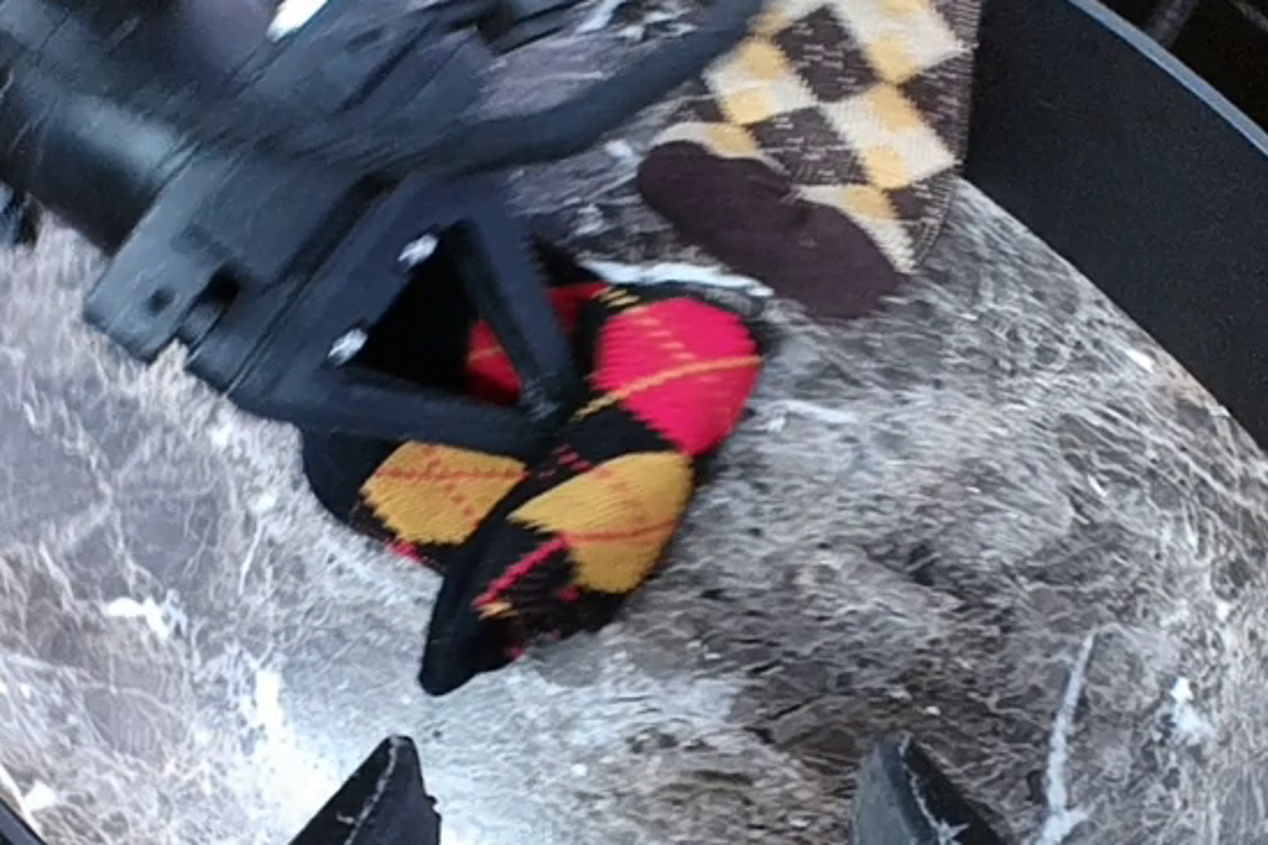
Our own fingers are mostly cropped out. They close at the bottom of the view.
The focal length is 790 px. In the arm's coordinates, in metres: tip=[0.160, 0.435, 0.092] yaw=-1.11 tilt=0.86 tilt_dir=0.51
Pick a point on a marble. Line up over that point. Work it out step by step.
Marble: pixel (982, 532)
Going straight down, the gripper lands at: (667, 810)
Error right in the picture ≈ 0.077 m
Error up in the picture ≈ 0.061 m
Picture right, in the arm's axes = (cos(yaw), sin(yaw)) = (cos(-1.11), sin(-1.11)) = (0.445, -0.896)
Picture up, in the arm's axes = (-sin(yaw), cos(yaw)) = (0.896, 0.445)
Move = error right · picture right + error up · picture up = 0.077 · (0.445, -0.896) + 0.061 · (0.896, 0.445) = (0.089, -0.042) m
Target = tip + move = (0.160, 0.435) + (0.089, -0.042) = (0.249, 0.393) m
Distance to move = √(0.089² + (-0.042)²) = 0.098 m
Lined up to begin with (within 0.02 m)? 0.098 ≥ 0.02, so no
